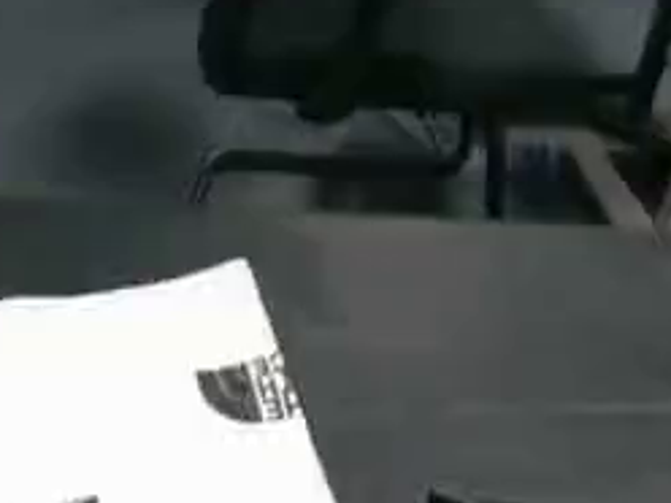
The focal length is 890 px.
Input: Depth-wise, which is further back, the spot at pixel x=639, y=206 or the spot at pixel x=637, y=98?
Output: Checking the spot at pixel x=639, y=206 against the spot at pixel x=637, y=98, the farther from the camera turns out to be the spot at pixel x=637, y=98.
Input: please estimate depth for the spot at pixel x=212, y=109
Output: From the lens, the spot at pixel x=212, y=109 is about 234 cm away.
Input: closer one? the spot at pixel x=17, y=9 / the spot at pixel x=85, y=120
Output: In this photo, of the spot at pixel x=17, y=9 and the spot at pixel x=85, y=120, the one closer to the camera is the spot at pixel x=85, y=120.
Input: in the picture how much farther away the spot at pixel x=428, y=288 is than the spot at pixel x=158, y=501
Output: With the spot at pixel x=158, y=501 set to zero depth, the spot at pixel x=428, y=288 sits at 8 cm.
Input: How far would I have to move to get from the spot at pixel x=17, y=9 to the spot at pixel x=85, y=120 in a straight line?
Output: The estimated distance from the spot at pixel x=85, y=120 to the spot at pixel x=17, y=9 is 83 cm.
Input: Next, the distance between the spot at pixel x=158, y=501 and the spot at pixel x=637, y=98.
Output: The real-world distance between the spot at pixel x=158, y=501 and the spot at pixel x=637, y=98 is approximately 218 cm.
